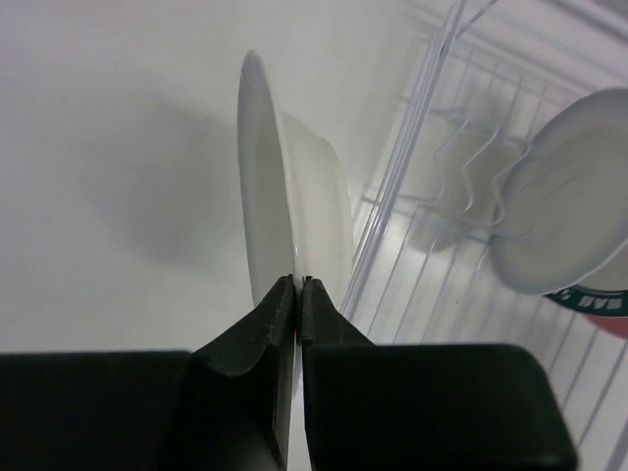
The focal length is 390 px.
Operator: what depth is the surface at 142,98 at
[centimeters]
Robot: 35 centimeters
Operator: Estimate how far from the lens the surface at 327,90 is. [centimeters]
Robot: 38 centimeters
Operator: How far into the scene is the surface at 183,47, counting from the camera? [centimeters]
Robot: 35 centimeters
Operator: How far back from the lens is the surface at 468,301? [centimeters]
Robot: 44 centimeters
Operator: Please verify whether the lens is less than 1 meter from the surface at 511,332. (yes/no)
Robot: yes
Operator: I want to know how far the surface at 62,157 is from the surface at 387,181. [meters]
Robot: 0.31 meters
